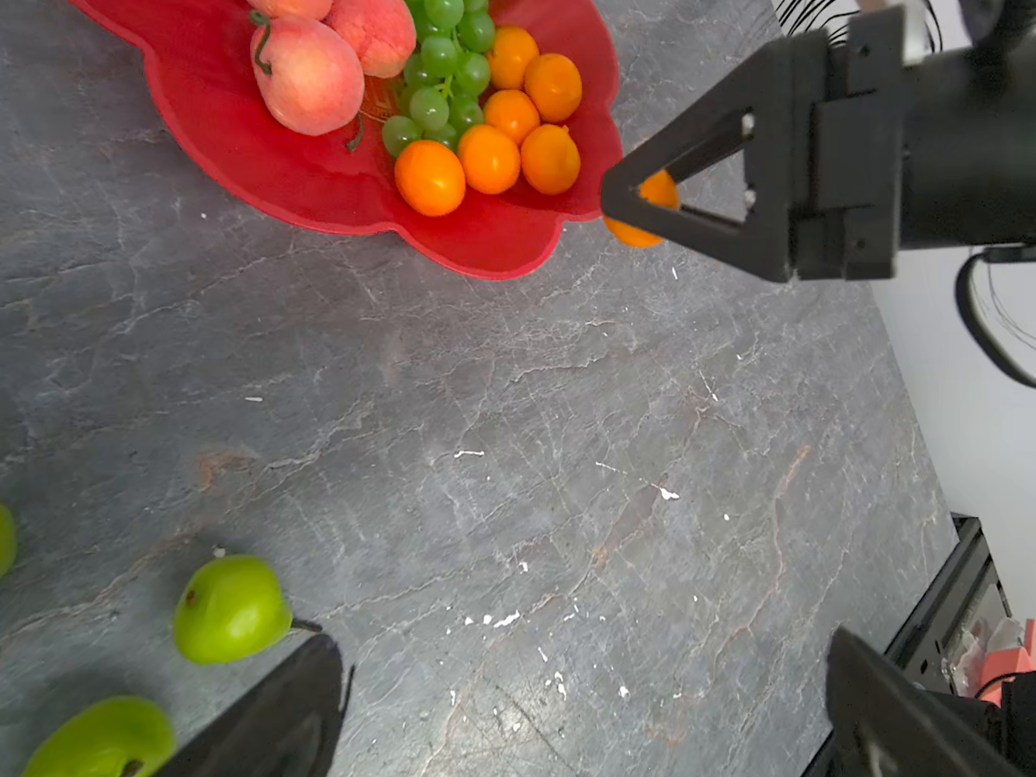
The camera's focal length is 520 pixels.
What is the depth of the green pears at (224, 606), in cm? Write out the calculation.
Actual size: about 3.0 cm
Edges: (207, 563), (245, 656)
Size in the image = sqrt((245 - 207)^2 + (656 - 563)^2) = 100 px
Distance = focal length * actual size / size in the image = 520 * 3.0 / 100 = 15.6 cm
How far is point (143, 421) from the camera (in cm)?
18.1
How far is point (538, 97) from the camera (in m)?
0.286
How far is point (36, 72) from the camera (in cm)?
18.7
